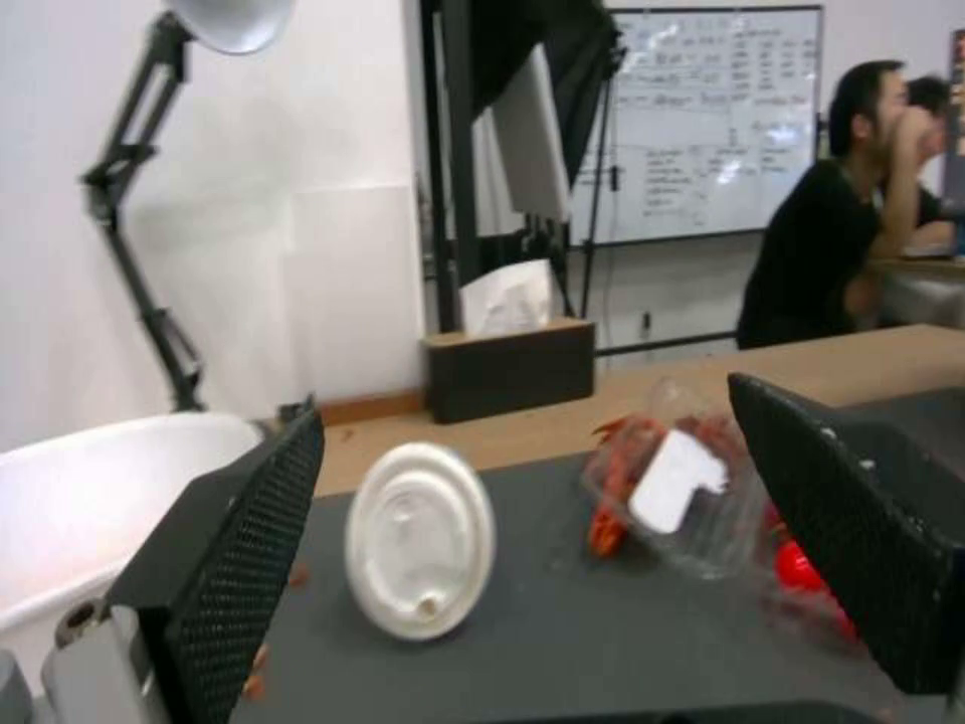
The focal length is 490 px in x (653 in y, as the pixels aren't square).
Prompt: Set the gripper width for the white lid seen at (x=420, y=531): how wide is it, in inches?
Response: Roughly 3.4 inches.

